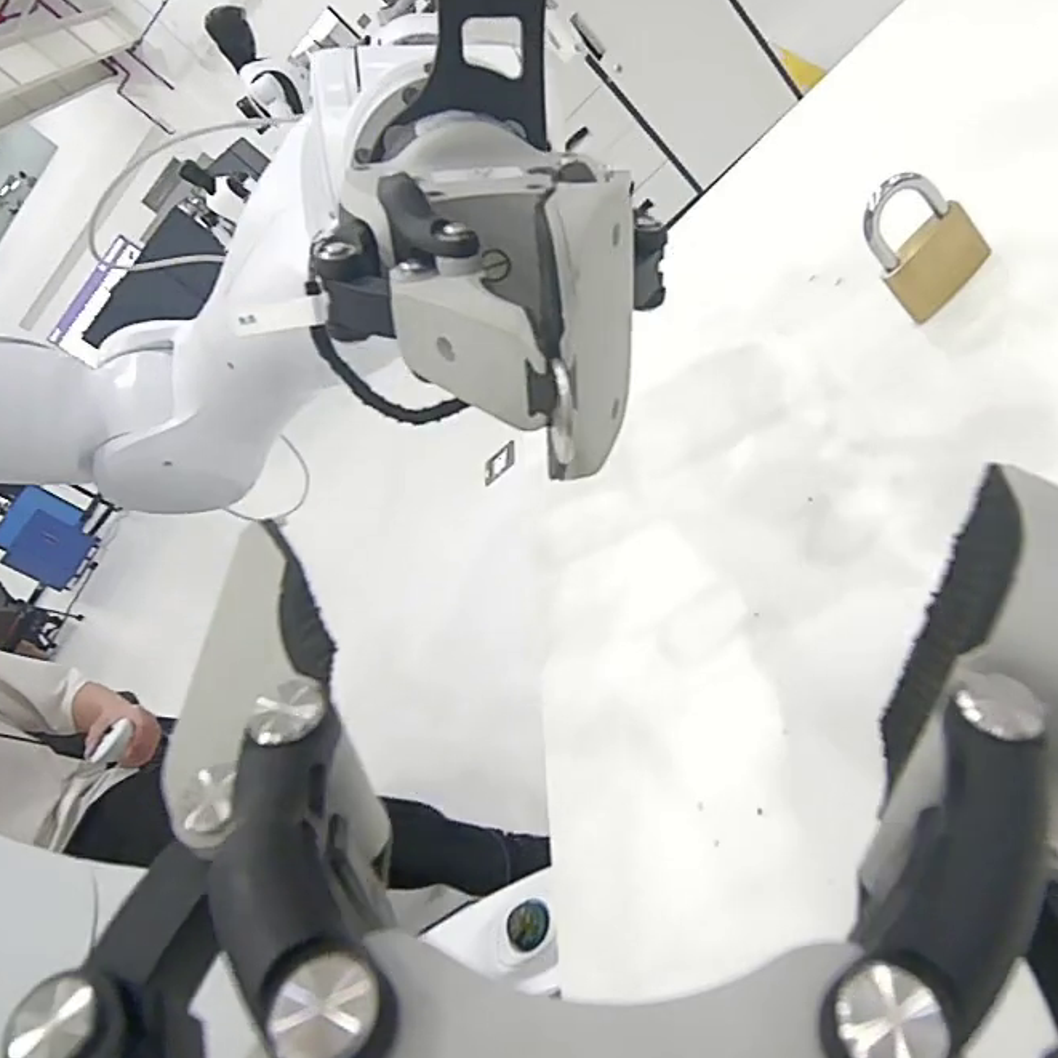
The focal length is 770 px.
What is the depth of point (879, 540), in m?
0.30
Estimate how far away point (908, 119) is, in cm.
45.1
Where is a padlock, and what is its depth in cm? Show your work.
Position in the image: (945, 252)
Opposite edges: (883, 269), (961, 207)
Apparent size = √((961 - 883)² + (269 - 207)²) = 100 px
Actual size ≈ 4.1 cm
Depth = focal length × actual size / apparent size = 770 × 4.1 / 100 = 31.6 cm
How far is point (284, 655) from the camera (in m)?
0.10
